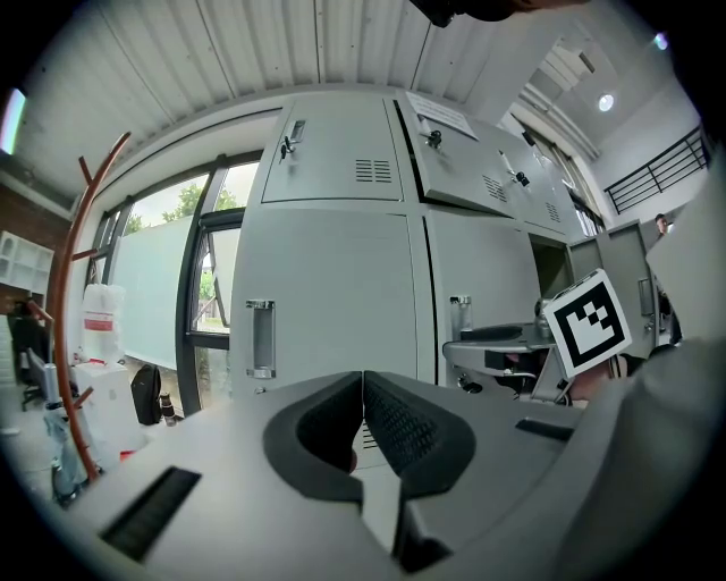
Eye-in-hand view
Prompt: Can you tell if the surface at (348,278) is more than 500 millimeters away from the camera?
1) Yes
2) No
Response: 2) No

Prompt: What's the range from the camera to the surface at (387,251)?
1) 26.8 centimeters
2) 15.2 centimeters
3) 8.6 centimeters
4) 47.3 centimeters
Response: 1) 26.8 centimeters

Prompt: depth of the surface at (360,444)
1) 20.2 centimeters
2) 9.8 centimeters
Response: 1) 20.2 centimeters

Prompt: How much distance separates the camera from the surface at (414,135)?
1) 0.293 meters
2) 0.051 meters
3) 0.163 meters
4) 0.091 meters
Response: 1) 0.293 meters

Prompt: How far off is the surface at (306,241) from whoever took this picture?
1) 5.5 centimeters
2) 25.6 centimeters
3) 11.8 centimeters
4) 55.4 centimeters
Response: 2) 25.6 centimeters

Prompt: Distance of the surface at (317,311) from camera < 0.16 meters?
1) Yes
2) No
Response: 2) No

